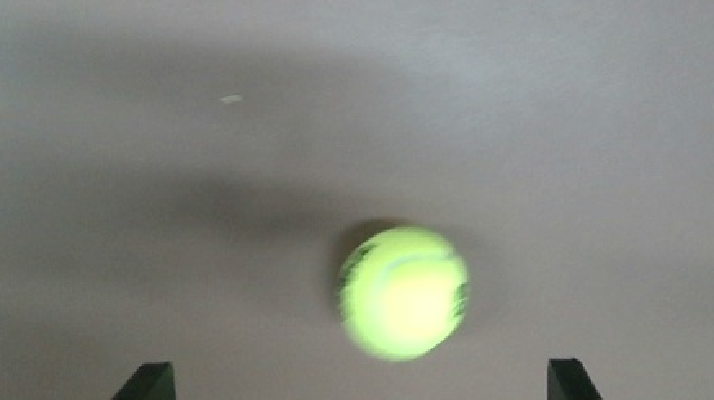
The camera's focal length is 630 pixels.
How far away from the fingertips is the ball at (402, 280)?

approx. 0.168 m

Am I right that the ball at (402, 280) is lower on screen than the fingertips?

no

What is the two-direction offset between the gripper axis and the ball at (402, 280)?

right by 0.012 m, then down by 0.031 m

